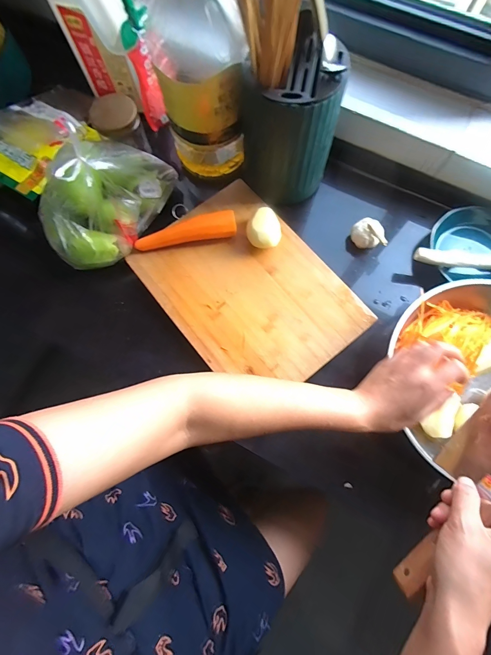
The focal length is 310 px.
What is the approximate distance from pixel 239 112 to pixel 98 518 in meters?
0.64

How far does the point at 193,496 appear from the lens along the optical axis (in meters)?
0.55

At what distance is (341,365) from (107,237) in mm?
474

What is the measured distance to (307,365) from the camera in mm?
510

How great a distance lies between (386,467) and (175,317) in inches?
22.40

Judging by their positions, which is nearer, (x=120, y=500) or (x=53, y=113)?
(x=120, y=500)

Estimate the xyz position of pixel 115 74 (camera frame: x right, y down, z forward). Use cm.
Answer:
(-24.8, -48.2, 59.8)

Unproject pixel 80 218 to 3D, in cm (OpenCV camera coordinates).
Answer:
(-25.8, -17.1, 49.2)

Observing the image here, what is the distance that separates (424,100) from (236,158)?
0.35m

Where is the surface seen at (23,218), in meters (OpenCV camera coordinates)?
(-0.443, -0.218, 0.625)

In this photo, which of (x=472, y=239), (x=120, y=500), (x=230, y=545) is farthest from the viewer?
(x=472, y=239)

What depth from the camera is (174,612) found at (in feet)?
1.26

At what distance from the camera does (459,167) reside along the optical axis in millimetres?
558

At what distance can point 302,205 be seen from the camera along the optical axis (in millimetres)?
612

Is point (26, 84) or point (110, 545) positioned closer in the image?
point (110, 545)

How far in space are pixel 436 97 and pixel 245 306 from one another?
0.51m

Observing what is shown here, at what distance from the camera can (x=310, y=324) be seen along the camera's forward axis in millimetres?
523

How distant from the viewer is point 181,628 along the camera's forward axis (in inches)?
14.95

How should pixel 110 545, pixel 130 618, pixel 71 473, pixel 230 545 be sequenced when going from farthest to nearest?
pixel 230 545, pixel 110 545, pixel 130 618, pixel 71 473

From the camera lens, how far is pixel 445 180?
0.59 meters

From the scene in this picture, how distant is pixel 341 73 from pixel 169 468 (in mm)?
671

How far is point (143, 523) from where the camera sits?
1.463 ft
